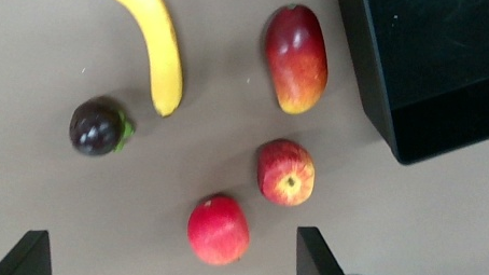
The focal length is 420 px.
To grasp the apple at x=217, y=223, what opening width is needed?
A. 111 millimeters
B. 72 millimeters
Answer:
B. 72 millimeters
